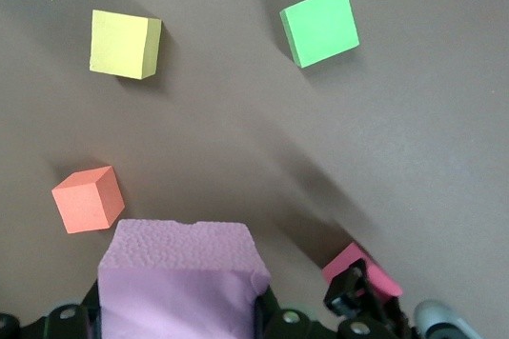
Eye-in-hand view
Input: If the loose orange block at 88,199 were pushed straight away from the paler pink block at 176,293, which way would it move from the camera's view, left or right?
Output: left
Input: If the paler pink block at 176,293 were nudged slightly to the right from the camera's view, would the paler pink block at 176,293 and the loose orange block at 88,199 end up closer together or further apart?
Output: further apart
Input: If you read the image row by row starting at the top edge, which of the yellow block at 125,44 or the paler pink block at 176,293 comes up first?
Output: the yellow block
